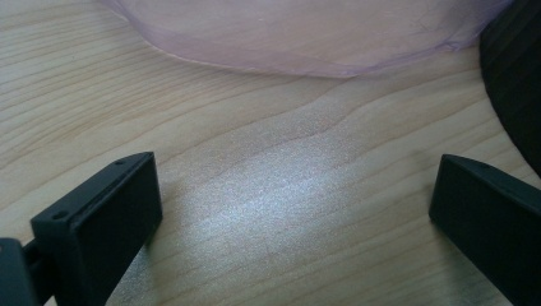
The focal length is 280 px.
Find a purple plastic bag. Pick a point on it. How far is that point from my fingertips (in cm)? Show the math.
Where the fingertips would meet: pixel (294, 171), depth ≈ 11.4 cm
Purple plastic bag: pixel (338, 38), depth ≈ 13.5 cm
Ahead = object depth - fingertip depth = 13.5 - 11.4 = 2.1 cm
Right of the fingertips ≈ 2.4 cm
Down from the fingertips ≈ -6.3 cm
Distance = √(ahead² + right² + down²) = √(2.1² + 2.4² + (-6.3)²) = 7.1 cm
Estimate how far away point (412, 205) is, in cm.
10.0
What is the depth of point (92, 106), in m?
0.118
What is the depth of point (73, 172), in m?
0.105
